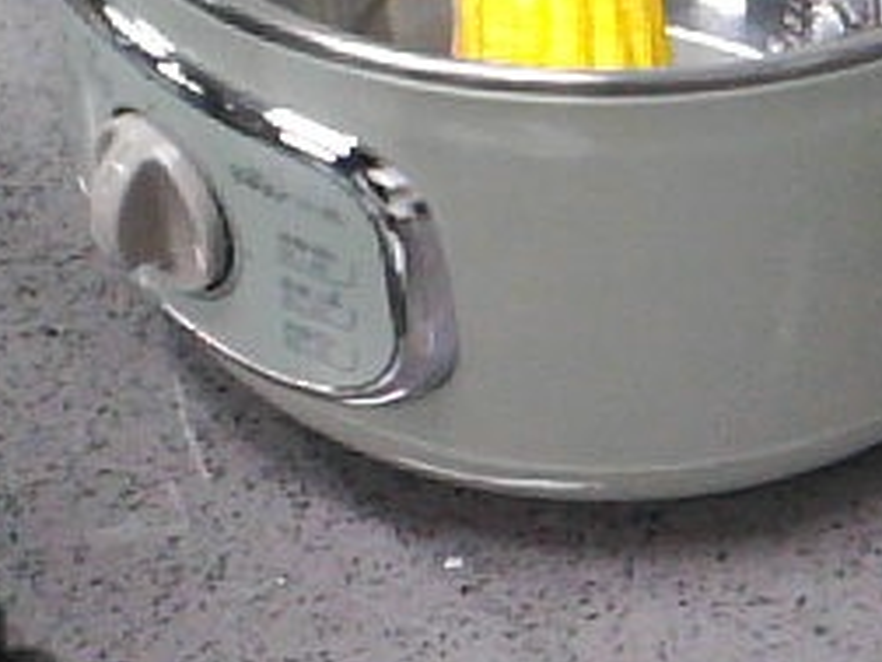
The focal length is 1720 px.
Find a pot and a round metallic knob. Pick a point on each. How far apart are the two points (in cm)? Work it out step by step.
Pot: at (701, 274), depth ≈ 32.0 cm
Round metallic knob: at (155, 222), depth ≈ 34.4 cm
Gap across the image ≈ 10.7 cm
Depth gap = 34.4 - 32.0 = 2.4 cm
Straight-line distance = √(gap across the image² + depth gap²) = √(10.7² + 2.4²) = 11.0 cm
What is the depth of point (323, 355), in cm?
34.4
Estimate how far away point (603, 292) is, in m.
0.322
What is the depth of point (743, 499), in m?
0.393
